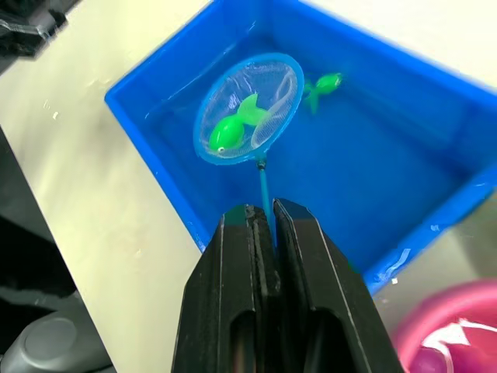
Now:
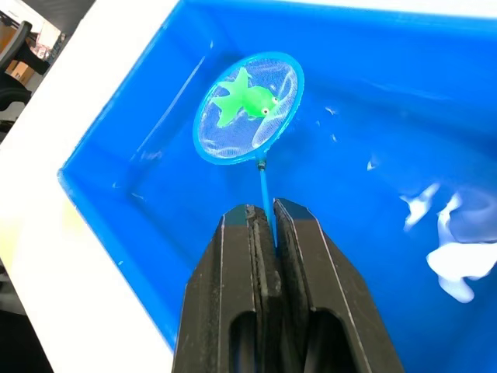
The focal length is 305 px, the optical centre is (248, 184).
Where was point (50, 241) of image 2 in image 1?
[74, 149]
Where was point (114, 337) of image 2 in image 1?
[126, 235]
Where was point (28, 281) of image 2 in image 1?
[49, 178]
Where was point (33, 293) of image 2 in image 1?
[52, 189]
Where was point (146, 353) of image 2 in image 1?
[153, 250]
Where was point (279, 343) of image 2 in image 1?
on the gripper
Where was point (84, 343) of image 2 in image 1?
[98, 235]
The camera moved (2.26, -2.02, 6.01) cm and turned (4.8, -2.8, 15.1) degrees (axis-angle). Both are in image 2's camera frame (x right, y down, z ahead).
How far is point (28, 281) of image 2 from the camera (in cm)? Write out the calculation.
In image 1: (49, 178)
Lens distortion: small
With the camera's turn undone = (49, 178) rotated by (-4.8, 2.8, -15.1) degrees = (76, 252)
Parallax in x = 76 - 28 = 48 px
Pixels from centre = 76 - 248 = -172 px
Depth = (focal length × move right - pixels from centre × move ahead) / parallax = (305 × 2.26 - (-172) × 6.01) / 48 = (689.3 - (-1033.72)) / 48 = 1723.02 / 48 = 35.9 cm
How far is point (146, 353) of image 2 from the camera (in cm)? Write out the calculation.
In image 1: (153, 250)
Lens distortion: small
With the camera's turn undone = (153, 250) rotated by (-4.8, 2.8, -15.1) degrees = (191, 297)
Parallax in y = 297 - 353 = -56 px
Pixels from centre = 297 - 184 = 113 px
Depth = (focal length × move down - pixels from centre × move ahead) / parallax = (305 × (-2.02) - 113 × 6.01) / (-56) = (-616.1 - 679.13) / (-56) = -1295.23 / (-56) = 23.1 cm
